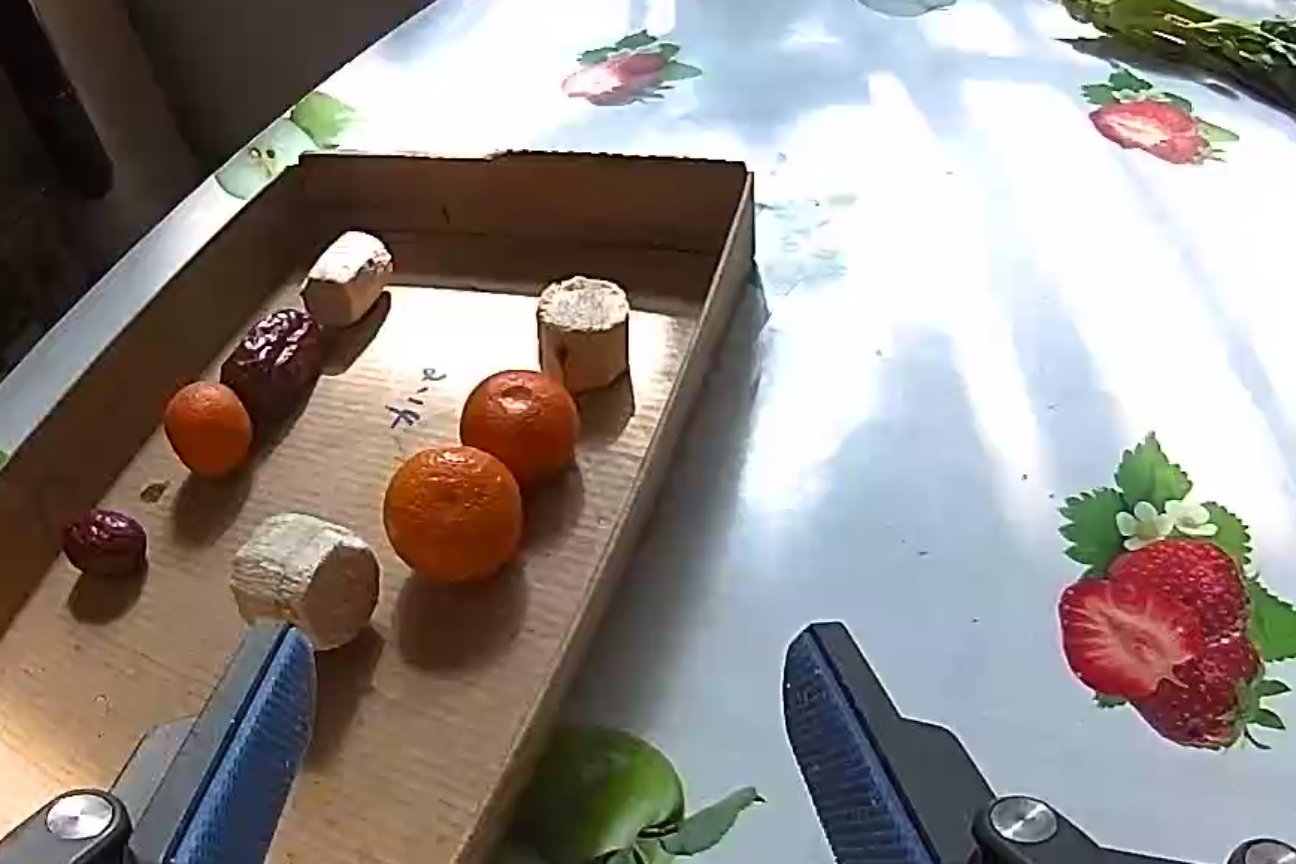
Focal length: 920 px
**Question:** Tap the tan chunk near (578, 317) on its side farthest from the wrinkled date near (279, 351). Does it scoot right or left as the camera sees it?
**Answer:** Left

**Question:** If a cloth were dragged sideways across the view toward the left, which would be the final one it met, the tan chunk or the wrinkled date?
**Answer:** The wrinkled date

